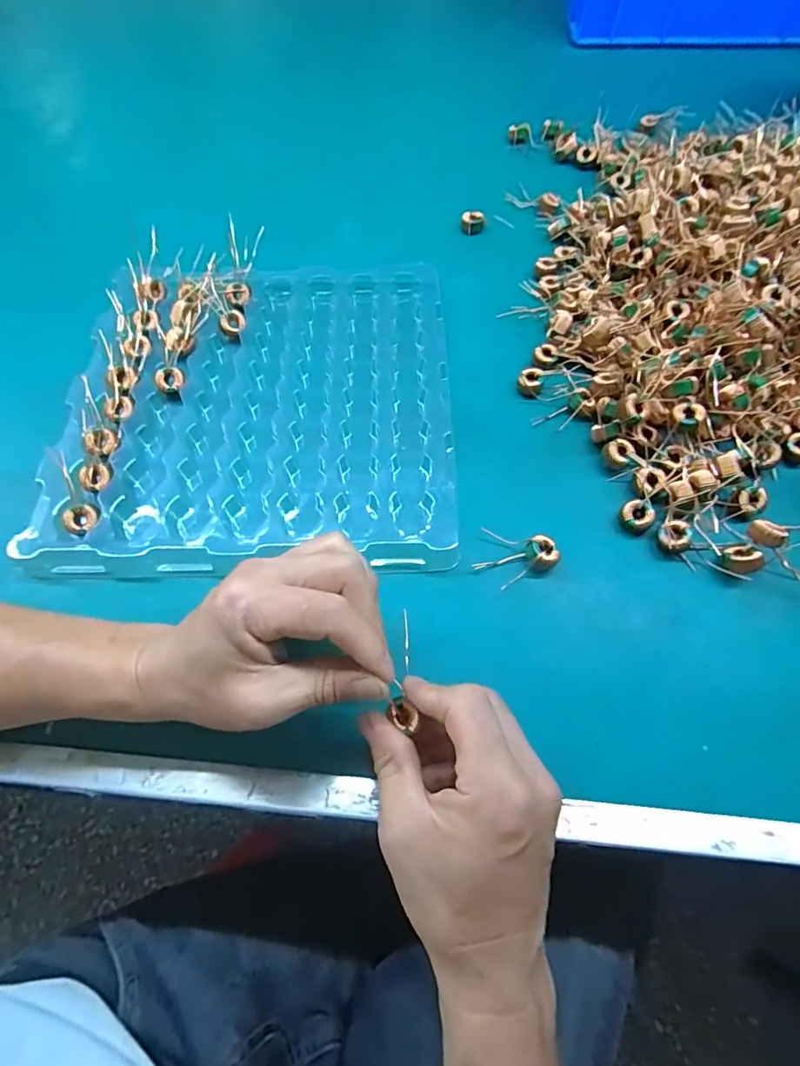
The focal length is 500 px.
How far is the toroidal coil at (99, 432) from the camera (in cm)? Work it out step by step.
Endpoints: (85, 377), (88, 455)
True span ≈ 5.8 cm
Span in the image = √((88 − 85)² + (455 − 377)²) = 78 px
Distance from the camera = focal length × true span / span in the image = 500 × 5.8 / 78 = 37.2 cm
